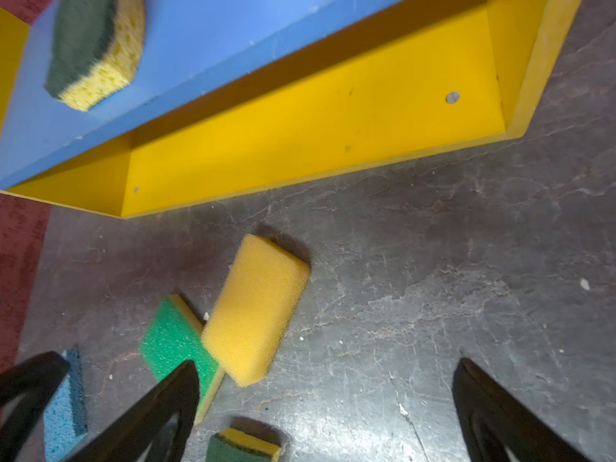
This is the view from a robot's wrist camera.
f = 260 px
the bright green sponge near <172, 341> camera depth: 28.5 centimeters
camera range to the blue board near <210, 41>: 13.3 centimeters
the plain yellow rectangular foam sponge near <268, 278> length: 11.4 centimeters
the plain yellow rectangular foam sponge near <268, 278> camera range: 23.5 centimeters
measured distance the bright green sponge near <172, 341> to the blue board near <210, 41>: 27.4 centimeters
